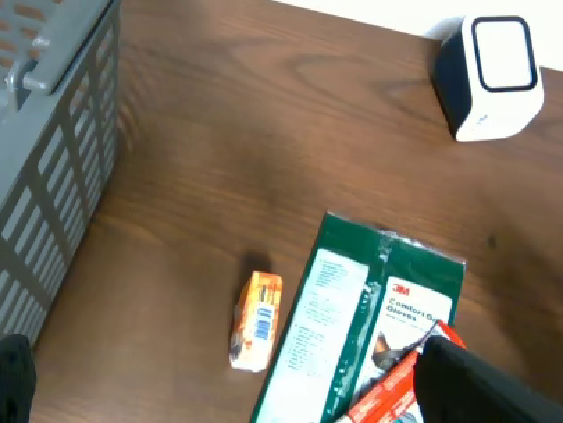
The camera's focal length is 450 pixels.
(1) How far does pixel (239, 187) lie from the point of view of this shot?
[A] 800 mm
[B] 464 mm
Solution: [B]
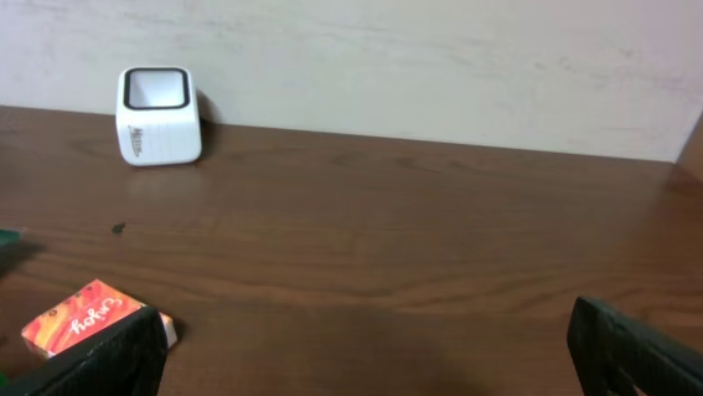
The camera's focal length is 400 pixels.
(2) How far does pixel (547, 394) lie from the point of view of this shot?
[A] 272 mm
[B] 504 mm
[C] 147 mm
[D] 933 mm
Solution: [A]
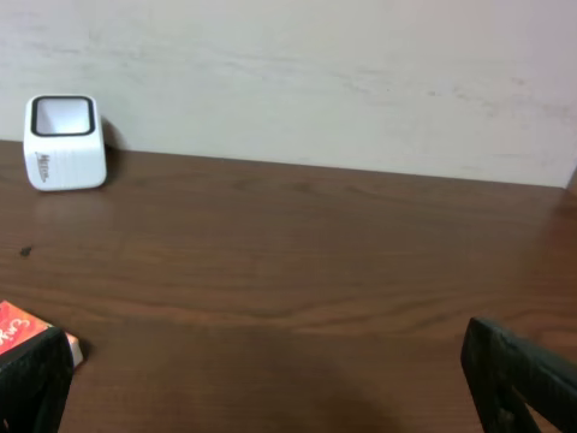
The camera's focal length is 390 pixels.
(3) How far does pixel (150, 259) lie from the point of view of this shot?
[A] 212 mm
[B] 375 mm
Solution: [B]
